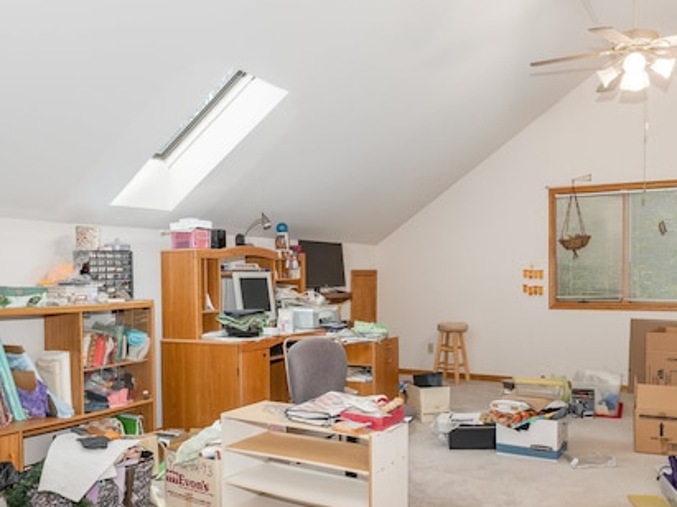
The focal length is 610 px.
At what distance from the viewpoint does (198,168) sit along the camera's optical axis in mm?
4471

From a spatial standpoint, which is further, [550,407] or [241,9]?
[550,407]

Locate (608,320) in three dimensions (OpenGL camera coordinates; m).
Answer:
(2.78, -0.69, -5.96)

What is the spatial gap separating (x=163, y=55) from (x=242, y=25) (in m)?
0.43

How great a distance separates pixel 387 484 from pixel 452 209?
4.72 metres

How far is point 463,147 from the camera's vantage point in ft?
19.9

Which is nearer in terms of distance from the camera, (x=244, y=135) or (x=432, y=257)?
(x=244, y=135)

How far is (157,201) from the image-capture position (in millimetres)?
4543

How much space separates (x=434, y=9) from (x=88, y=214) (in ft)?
8.57

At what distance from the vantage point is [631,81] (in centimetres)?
346

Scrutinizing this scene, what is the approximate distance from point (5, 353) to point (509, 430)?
10.3 feet

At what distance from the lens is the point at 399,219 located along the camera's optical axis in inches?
281

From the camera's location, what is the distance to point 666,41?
309 cm

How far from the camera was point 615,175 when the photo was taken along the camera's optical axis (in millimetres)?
5969

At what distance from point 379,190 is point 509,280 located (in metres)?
1.83

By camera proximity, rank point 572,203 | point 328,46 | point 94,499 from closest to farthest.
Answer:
point 94,499 < point 328,46 < point 572,203

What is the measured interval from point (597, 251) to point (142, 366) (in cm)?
449

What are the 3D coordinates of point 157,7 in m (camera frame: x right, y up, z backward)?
(-0.81, 1.12, -2.89)

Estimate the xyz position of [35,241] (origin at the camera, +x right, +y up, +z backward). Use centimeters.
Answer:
(-187, 8, -403)

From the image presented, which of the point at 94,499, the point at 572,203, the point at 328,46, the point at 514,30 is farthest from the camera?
the point at 572,203

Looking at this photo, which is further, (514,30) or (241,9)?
(514,30)

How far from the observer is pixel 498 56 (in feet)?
15.2

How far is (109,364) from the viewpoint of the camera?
13.1 ft
